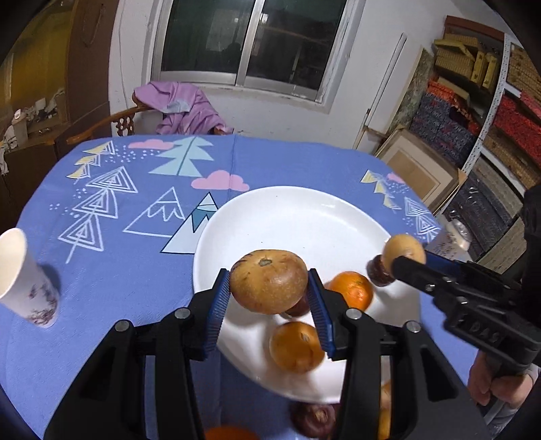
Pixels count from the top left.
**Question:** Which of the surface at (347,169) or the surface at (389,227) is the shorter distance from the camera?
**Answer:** surface at (389,227)

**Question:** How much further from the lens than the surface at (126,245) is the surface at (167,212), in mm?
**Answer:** 48

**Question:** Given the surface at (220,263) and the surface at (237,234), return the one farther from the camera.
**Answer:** surface at (237,234)

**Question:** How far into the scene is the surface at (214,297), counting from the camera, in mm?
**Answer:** 91

